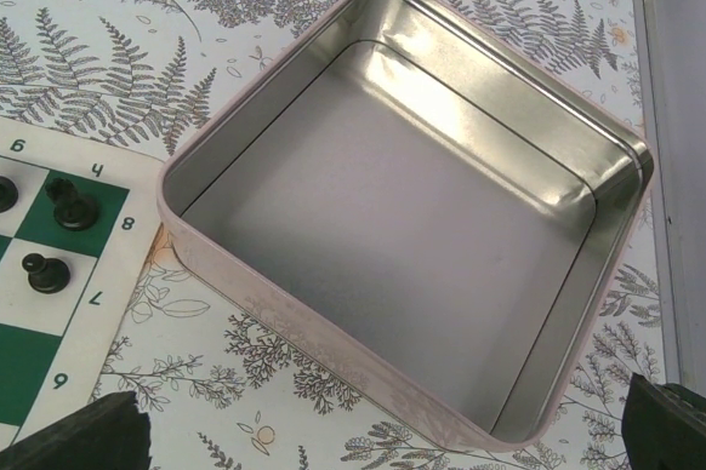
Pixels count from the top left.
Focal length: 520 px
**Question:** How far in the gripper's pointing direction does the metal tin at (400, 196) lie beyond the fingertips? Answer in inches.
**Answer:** Around 7.9 in forward.

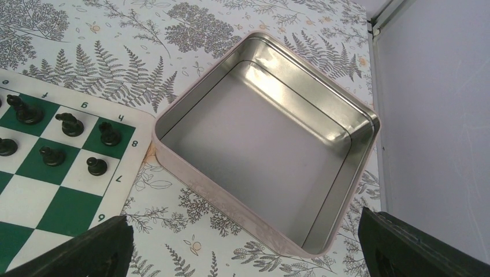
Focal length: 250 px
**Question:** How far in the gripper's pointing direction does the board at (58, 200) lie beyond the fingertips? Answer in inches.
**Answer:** Around 3.7 in forward.

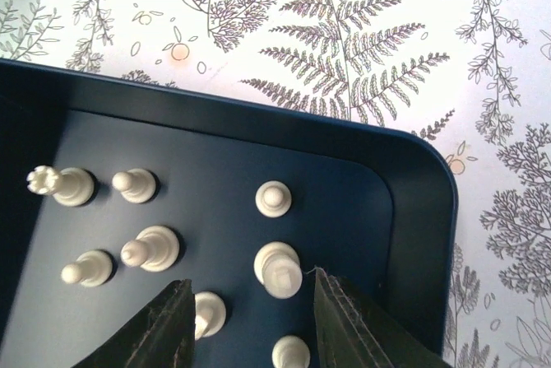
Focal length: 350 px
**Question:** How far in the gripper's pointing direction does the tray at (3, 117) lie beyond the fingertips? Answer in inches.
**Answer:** Around 3.0 in forward.

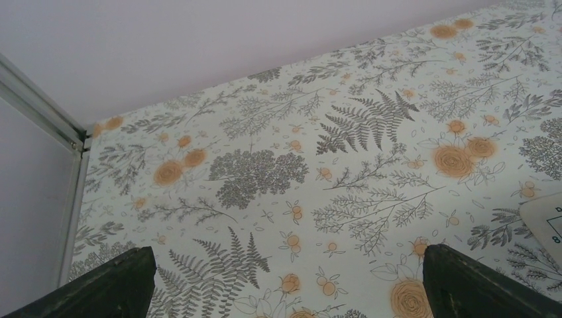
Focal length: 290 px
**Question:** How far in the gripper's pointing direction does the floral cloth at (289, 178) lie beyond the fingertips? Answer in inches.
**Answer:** Around 9.6 in forward.

